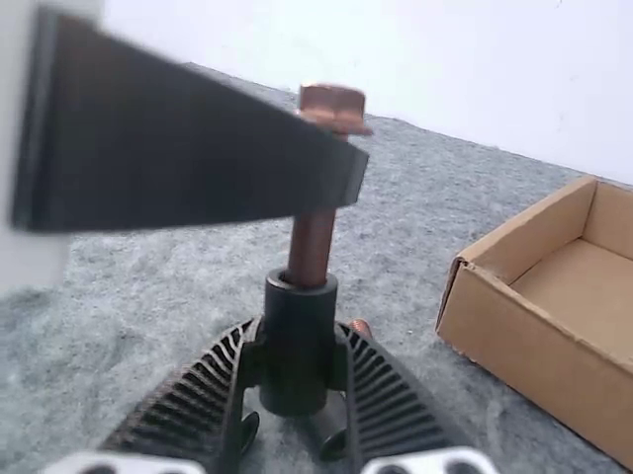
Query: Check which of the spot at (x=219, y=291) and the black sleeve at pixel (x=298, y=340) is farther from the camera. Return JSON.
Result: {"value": "spot at (x=219, y=291)"}
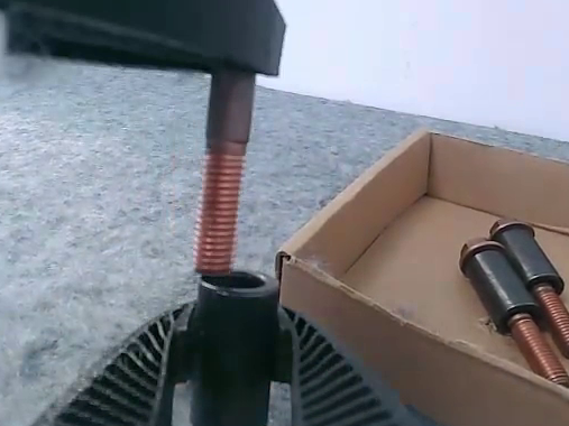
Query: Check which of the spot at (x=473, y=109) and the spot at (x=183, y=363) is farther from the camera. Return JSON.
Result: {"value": "spot at (x=473, y=109)"}
